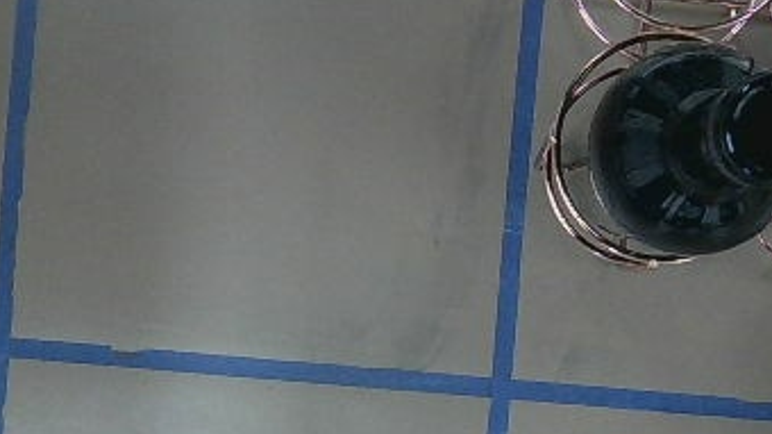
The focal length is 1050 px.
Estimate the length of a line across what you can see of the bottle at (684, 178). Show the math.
Real size ≈ 6.8 cm
Endpoints: (652, 244), (745, 57)
Size in the image = √((745 - 652)² + (244 - 57)²) = 209 px
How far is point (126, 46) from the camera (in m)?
0.507
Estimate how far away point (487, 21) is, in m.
0.509
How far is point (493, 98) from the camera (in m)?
0.510
